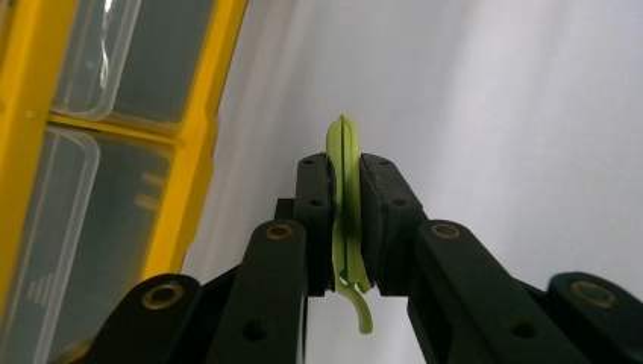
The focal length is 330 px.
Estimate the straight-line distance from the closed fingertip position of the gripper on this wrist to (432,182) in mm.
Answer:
98

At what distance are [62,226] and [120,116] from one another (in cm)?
5.1

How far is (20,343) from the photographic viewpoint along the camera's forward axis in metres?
0.12

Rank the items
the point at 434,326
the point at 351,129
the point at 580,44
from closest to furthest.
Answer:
the point at 434,326
the point at 351,129
the point at 580,44

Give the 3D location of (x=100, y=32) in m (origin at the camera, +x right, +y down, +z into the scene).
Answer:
(-0.079, -0.054, 0.117)

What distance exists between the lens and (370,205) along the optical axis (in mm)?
85

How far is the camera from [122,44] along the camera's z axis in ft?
0.41

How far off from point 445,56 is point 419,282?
0.16 metres

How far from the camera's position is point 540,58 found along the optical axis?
0.18 meters

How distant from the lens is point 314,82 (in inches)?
7.99

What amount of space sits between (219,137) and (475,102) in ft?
0.52

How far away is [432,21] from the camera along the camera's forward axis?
0.19 m

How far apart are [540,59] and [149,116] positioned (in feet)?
0.69

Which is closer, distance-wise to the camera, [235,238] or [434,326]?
[434,326]

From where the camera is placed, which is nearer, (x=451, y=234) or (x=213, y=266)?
(x=451, y=234)

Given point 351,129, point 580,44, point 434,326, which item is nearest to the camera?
point 434,326

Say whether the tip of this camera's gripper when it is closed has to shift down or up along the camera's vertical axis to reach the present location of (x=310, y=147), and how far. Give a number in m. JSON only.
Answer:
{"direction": "up", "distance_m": 0.023}

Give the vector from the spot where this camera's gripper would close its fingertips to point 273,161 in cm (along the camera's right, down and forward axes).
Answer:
(-4.0, -1.5, 9.6)

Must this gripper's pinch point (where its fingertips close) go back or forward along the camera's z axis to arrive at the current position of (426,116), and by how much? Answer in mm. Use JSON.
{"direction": "forward", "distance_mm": 81}

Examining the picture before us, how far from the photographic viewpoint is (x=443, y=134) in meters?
0.19

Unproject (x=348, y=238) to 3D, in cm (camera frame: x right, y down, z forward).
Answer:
(0.7, 1.6, 9.1)

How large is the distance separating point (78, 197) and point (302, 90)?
0.427 feet

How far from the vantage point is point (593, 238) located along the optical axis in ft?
0.59

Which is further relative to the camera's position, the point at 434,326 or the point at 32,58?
the point at 32,58

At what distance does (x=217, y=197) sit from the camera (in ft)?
0.70

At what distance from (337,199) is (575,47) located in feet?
0.59

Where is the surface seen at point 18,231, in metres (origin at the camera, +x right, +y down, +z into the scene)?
(-0.102, 0.016, 0.110)
